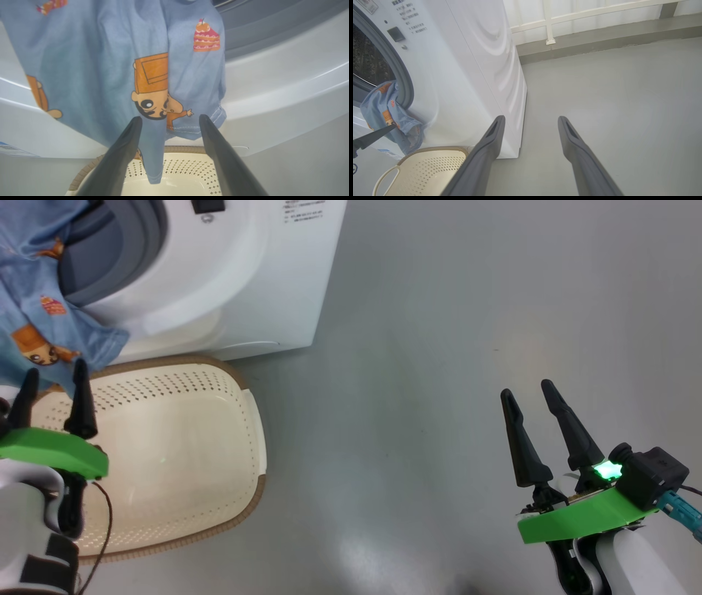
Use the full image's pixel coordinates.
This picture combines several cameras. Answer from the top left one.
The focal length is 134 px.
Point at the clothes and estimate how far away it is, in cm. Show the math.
Position in the image: (109, 68)
Opposite edges: (32, 92), (225, 92)
Apparent span = 225 - 32 = 193 px
True span ~ 13.9 cm
Depth = focal length * true span / apparent span = 134 * 13.9 / 193 = 9.7 cm
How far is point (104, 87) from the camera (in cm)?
9.4
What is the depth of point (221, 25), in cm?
9.1
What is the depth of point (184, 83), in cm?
10.3
